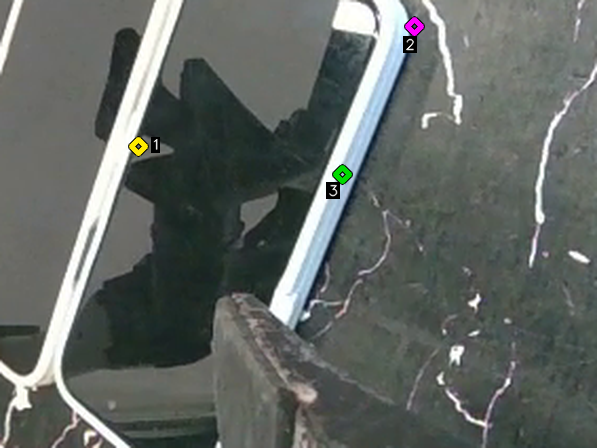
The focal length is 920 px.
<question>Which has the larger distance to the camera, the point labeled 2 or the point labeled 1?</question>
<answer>the point labeled 1</answer>
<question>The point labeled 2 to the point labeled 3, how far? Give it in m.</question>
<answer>0.042 m</answer>
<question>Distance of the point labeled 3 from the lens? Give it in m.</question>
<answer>0.242 m</answer>
